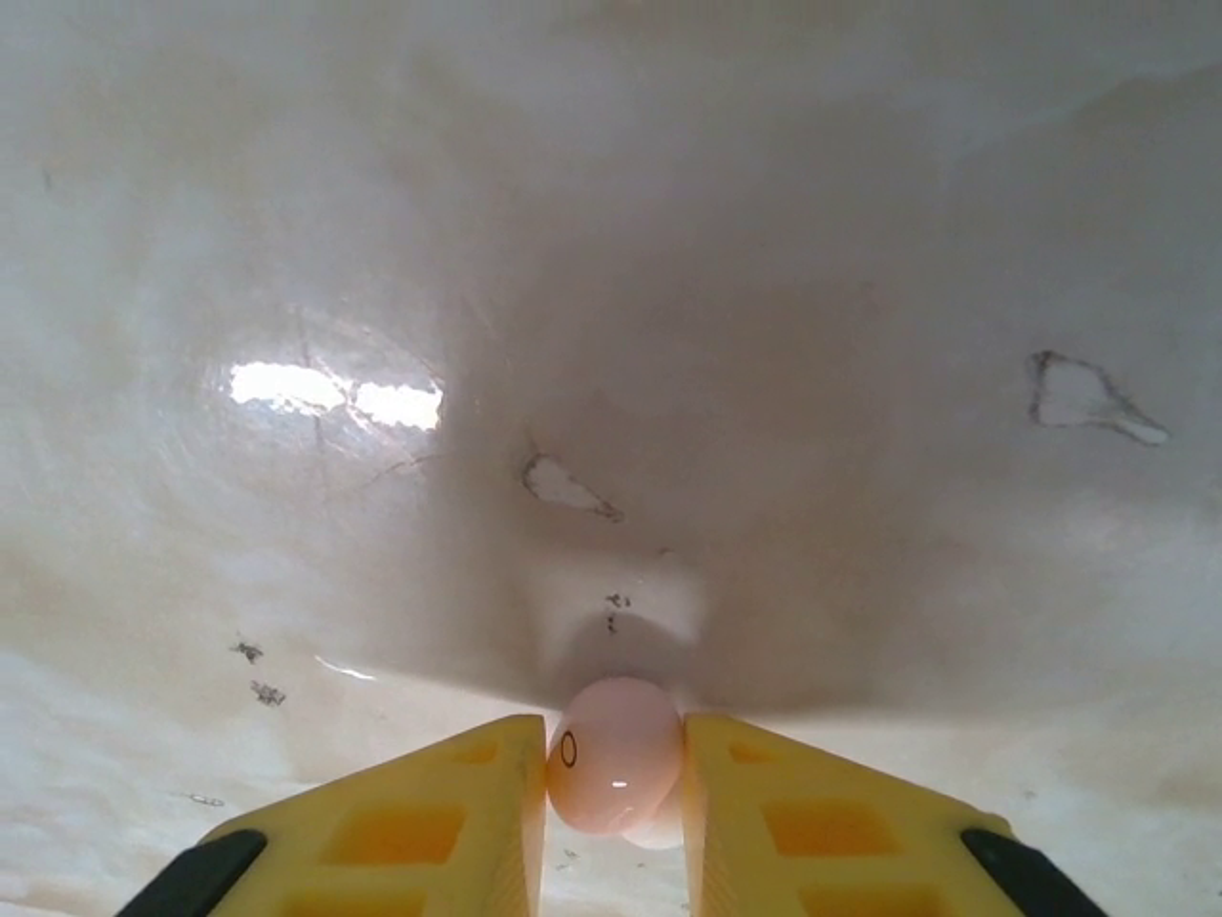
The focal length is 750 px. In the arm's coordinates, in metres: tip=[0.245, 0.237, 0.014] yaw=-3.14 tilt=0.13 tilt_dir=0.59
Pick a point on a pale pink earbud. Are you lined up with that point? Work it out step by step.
Pale pink earbud: at (617, 740)
Spot straight below the gripper: (616, 750)
Gap right in the image ≈ 0.001 m
Gap up in the image ≈ 0.006 m
Image right, in the arm's axes = (cos(yaw), sin(yaw)) = (cos(-3.14), sin(-3.14)) = (-1.000, -0.002)
Image up, in the arm's axes = (-sin(yaw), cos(yaw)) = (0.002, -1.000)
Move = gap right × image right + gap up × image up = 0.001 × (-1.000, -0.002) + 0.006 × (0.002, -1.000) = (-0.001, -0.006) m
Target = tip + move = (0.245, 0.237) + (-0.001, -0.006) = (0.244, 0.231) m
Length of the move = √((-0.001)² + (-0.006)²) = 0.006 m
Lined up (within 0.02 m)? 0.006 < 0.02, so yes
